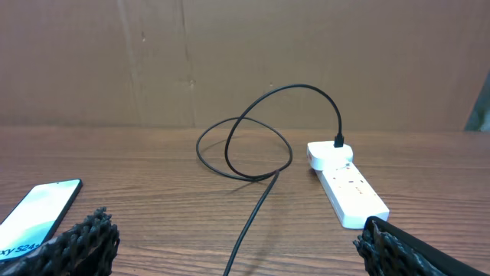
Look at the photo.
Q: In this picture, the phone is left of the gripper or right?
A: Left.
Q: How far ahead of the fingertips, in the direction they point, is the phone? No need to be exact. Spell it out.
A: Seven inches.
